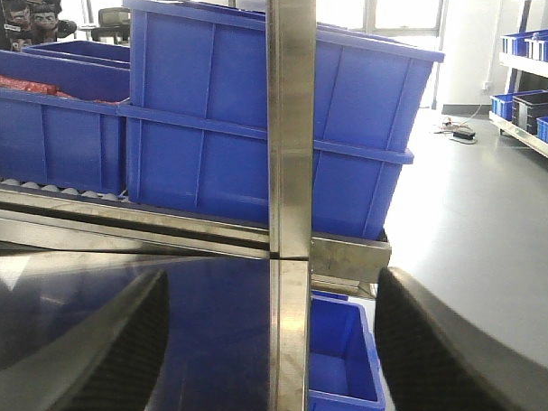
Give the 3D distance separating the surface at (185,144) and the surface at (186,120). Answer in cm. They're about 4 cm apart.
I'd like the distance from the camera to the surface at (186,120). Answer in cm. Close to 69 cm.
What is the distance between the camera and the surface at (274,78), in cm? Roughly 58 cm.
Is the surface at (120,128) more in the foreground than the surface at (252,15)? Answer yes or no. No.
